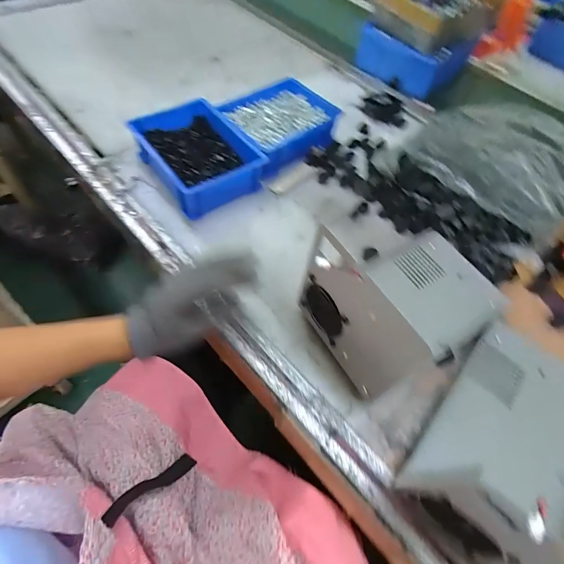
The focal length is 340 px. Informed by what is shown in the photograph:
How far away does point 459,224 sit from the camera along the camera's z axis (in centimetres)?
54.3

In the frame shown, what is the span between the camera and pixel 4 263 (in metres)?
1.158

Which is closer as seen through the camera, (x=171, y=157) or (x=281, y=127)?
(x=171, y=157)

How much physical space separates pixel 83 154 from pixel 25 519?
0.548m

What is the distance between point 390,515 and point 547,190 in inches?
21.57

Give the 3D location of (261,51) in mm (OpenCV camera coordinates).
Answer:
(-48, -539, 798)

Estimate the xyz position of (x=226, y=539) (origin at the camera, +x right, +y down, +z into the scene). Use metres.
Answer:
(-0.067, 0.309, 0.411)

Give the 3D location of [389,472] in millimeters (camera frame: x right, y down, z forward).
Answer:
(117, 206, 370)

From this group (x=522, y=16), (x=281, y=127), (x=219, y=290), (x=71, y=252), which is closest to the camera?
(x=219, y=290)

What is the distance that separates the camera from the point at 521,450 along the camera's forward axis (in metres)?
0.378

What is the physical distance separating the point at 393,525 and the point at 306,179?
510 millimetres

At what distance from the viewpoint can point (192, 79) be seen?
826 millimetres

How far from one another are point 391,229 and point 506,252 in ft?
0.580

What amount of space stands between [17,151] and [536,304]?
64.56 inches

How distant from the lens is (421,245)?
1.668ft

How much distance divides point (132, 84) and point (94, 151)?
41.3 cm

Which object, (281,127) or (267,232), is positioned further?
(281,127)

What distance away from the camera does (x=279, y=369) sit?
16.77 inches

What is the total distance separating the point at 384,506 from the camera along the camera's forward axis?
13.91 inches

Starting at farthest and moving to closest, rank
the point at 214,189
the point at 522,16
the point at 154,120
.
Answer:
1. the point at 522,16
2. the point at 154,120
3. the point at 214,189

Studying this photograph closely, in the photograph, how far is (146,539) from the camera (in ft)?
1.234

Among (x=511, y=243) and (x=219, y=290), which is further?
(x=511, y=243)

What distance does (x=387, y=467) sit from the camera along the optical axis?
373 millimetres
